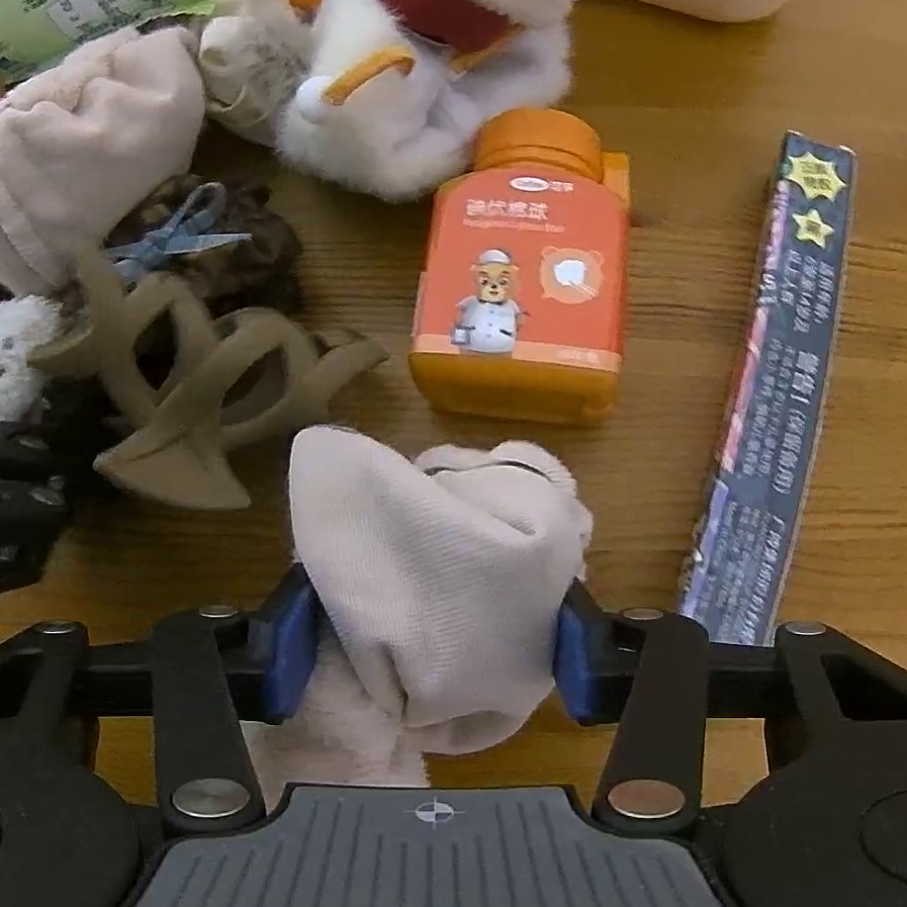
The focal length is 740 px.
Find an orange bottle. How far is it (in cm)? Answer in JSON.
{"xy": [517, 331], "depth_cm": 15.9}
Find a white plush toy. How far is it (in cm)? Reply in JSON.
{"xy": [440, 24], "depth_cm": 16.3}
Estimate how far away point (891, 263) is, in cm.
19.3
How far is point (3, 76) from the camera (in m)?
0.185
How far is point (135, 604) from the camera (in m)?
0.175
